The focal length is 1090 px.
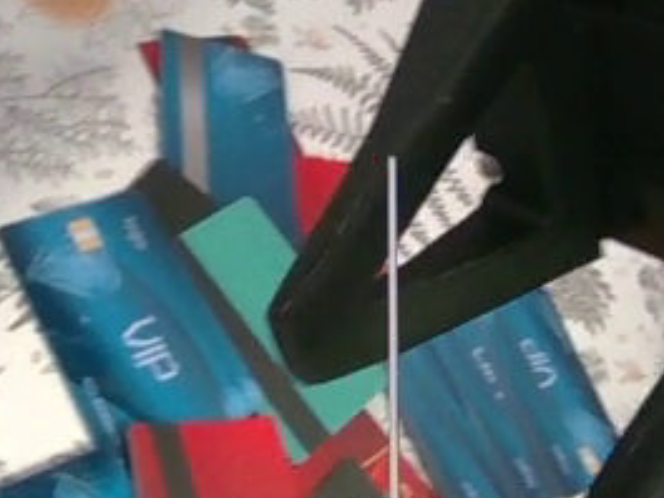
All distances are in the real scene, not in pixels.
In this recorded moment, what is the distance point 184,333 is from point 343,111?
5.62 inches

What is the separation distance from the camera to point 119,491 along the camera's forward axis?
32.2cm

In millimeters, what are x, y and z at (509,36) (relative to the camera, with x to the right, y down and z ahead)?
(28, -33, 168)

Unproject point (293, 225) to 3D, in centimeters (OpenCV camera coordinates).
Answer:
(-1.4, -1.0, 41.0)

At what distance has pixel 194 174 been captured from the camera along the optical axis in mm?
393

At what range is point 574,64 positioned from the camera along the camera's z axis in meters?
0.181

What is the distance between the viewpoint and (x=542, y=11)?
0.171 metres

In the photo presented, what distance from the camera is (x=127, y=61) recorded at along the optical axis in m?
0.406

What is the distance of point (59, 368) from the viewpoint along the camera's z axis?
33.3cm

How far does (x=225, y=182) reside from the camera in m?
0.400

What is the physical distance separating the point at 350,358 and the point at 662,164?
68mm

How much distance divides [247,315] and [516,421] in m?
0.120

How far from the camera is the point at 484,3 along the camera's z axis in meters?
0.168

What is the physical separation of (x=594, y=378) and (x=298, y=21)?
0.202 metres

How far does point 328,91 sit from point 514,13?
298 mm

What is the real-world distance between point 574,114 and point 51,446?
0.655ft

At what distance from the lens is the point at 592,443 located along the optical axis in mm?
445

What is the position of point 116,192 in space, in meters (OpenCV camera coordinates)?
(-0.073, -0.020, 0.376)
